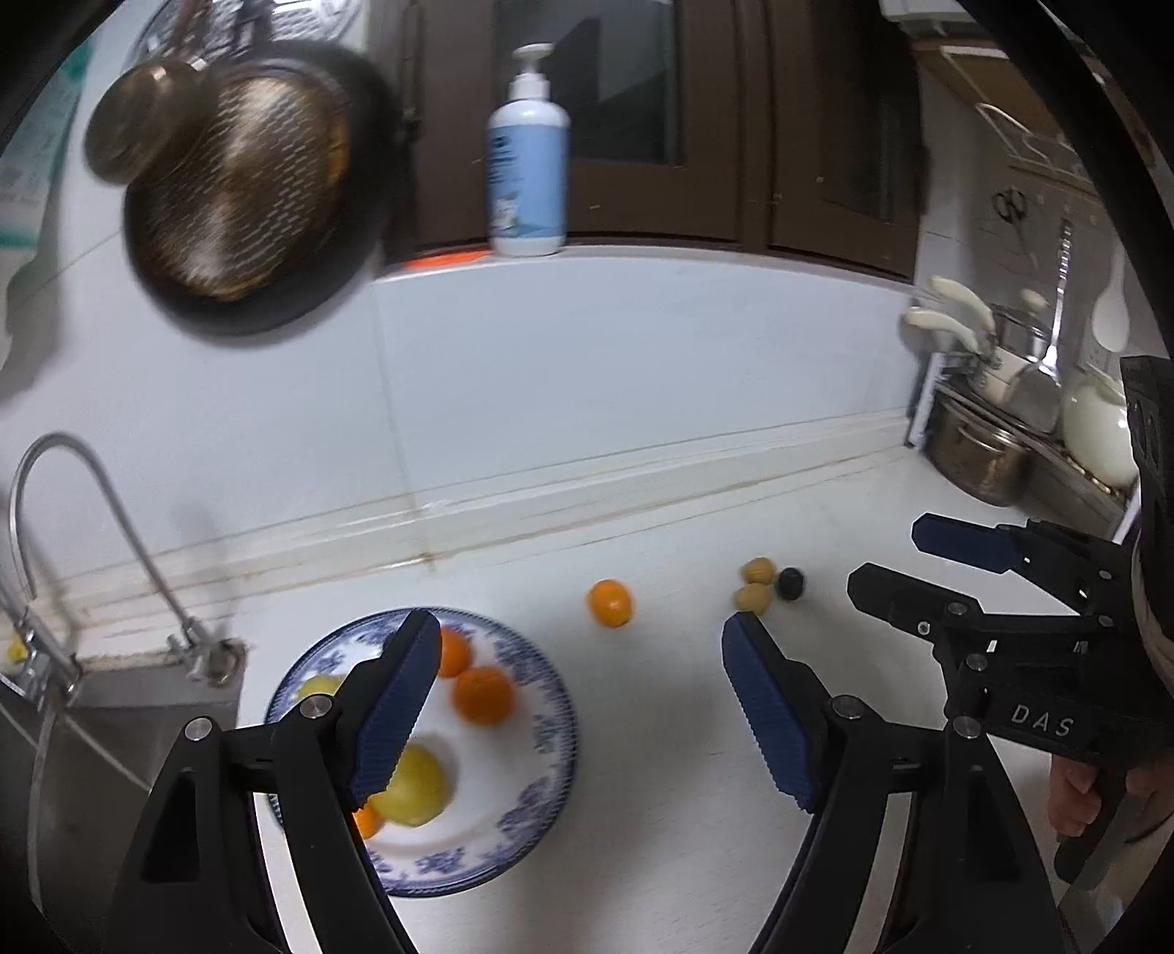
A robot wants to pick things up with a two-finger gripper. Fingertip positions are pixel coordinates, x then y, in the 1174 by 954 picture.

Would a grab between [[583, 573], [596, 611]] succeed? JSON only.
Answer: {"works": false, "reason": "finger_hits_object"}

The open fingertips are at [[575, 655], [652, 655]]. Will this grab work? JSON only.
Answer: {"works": false, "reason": "misses"}

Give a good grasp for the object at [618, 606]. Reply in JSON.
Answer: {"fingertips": [[574, 611], [645, 614]]}

